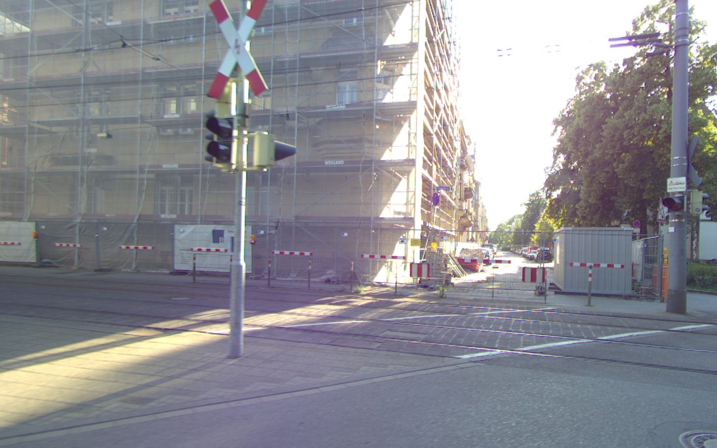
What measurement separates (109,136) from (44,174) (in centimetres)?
312

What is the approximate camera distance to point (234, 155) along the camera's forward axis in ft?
18.4

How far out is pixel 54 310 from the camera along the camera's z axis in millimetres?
8531

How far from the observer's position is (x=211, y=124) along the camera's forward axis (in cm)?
540

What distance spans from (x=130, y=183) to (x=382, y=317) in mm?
17151

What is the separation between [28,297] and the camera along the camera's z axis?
393 inches

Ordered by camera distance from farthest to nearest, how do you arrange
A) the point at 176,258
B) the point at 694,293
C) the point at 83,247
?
the point at 83,247 > the point at 176,258 > the point at 694,293

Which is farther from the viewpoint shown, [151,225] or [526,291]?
[151,225]

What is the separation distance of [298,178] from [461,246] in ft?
57.3

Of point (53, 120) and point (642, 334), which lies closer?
point (642, 334)

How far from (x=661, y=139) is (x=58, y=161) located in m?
31.4

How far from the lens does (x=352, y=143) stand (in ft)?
54.3

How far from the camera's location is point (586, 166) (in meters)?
31.6

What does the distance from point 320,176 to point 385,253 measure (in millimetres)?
4885

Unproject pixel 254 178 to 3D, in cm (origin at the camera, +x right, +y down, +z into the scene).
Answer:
(-448, -187, 1948)

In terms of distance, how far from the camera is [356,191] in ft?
59.0

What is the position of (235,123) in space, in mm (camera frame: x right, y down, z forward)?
(-1531, -1213, 5693)

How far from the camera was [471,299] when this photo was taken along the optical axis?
11.4m

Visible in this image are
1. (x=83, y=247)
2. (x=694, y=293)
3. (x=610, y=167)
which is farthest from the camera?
(x=610, y=167)

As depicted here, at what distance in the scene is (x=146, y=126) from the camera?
832 inches

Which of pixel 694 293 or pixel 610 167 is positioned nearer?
pixel 694 293

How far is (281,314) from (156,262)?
13963 mm

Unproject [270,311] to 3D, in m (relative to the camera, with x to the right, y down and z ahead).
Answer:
(-1.72, 1.65, 8.71)
